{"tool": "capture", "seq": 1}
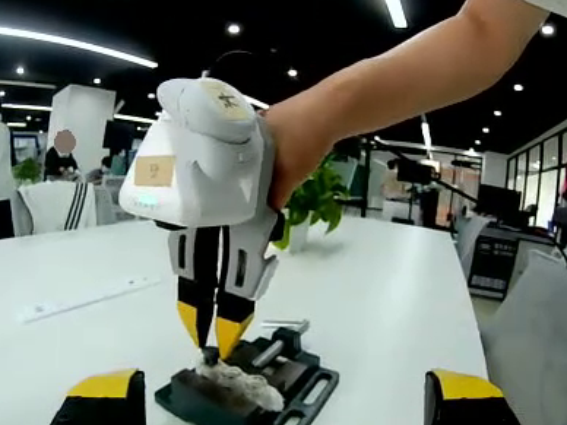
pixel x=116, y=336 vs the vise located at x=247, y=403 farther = pixel x=116, y=336
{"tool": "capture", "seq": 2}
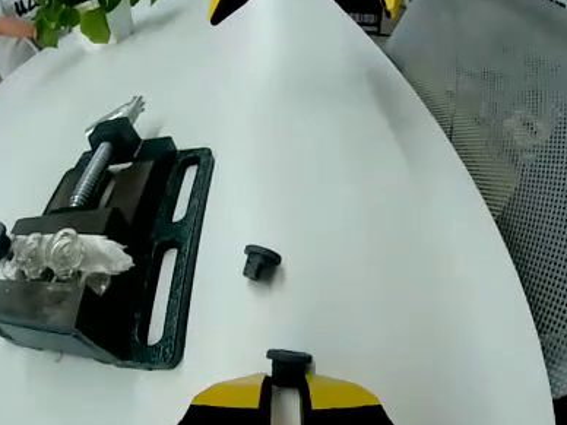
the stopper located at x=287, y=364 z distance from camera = 11.8 centimetres
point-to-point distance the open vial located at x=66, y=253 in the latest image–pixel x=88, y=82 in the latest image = 43.9 centimetres
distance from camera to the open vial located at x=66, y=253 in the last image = 11.0 centimetres
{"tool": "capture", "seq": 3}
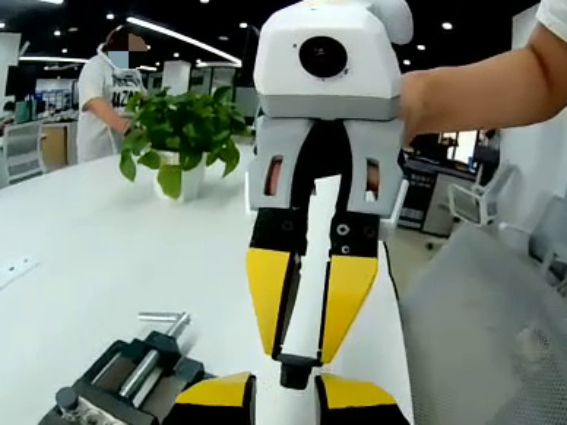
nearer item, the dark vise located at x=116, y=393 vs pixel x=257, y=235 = pixel x=257, y=235
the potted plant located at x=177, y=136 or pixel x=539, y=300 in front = pixel x=539, y=300
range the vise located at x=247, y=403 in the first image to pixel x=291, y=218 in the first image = 65.4 centimetres
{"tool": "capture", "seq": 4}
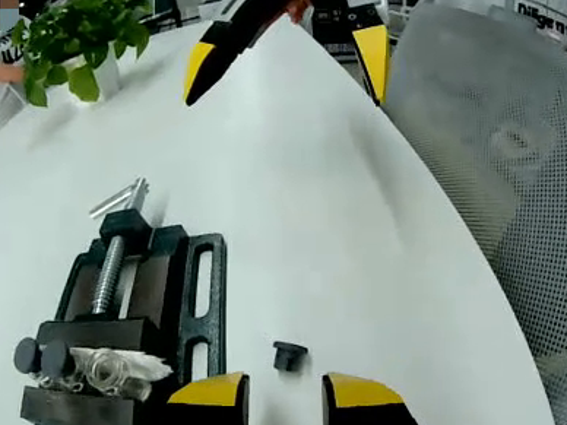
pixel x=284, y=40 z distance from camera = 75.9 centimetres
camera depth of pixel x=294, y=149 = 31.8 centimetres
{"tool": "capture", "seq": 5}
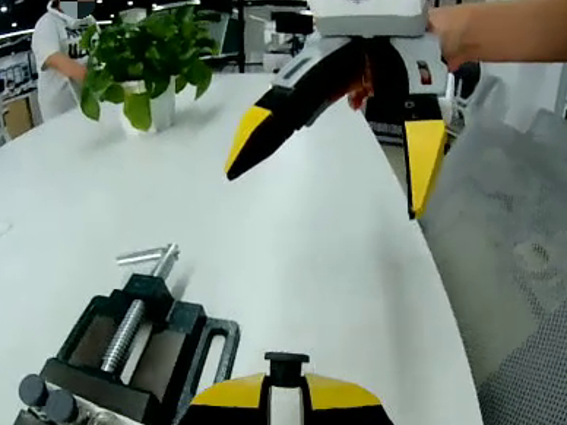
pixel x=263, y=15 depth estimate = 504.8 centimetres
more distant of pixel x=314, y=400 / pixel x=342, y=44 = pixel x=342, y=44
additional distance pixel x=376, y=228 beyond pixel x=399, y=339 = 13.7 centimetres
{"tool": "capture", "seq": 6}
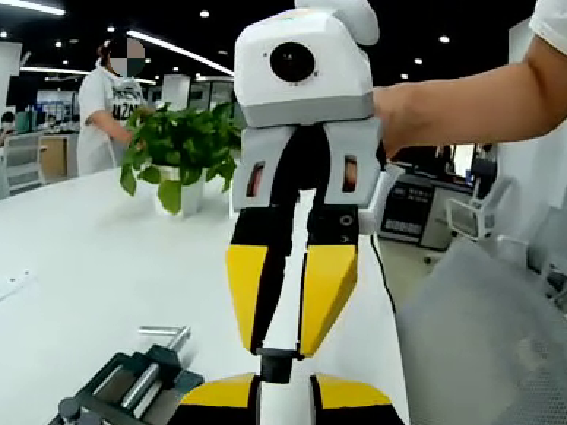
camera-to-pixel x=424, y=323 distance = 37.4 centimetres
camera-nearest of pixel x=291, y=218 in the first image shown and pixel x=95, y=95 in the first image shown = pixel x=291, y=218 in the first image shown
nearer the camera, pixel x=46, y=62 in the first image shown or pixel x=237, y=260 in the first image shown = pixel x=237, y=260 in the first image shown
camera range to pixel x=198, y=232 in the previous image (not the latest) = 33.9 centimetres
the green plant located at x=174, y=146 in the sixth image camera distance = 71.1 centimetres
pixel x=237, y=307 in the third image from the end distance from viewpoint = 18.9 centimetres
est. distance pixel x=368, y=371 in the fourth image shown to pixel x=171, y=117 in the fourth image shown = 42.4 centimetres
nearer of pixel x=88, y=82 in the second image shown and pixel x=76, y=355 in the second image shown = pixel x=76, y=355 in the second image shown
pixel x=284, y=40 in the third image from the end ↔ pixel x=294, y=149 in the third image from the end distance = 60.4 centimetres
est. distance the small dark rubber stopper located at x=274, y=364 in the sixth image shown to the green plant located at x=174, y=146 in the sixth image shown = 68.8 centimetres
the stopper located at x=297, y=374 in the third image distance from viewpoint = 12.2 centimetres
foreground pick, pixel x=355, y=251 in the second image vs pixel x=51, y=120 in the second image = pixel x=355, y=251 in the second image
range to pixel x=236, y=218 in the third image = 71.0 centimetres
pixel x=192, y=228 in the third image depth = 62.3 centimetres
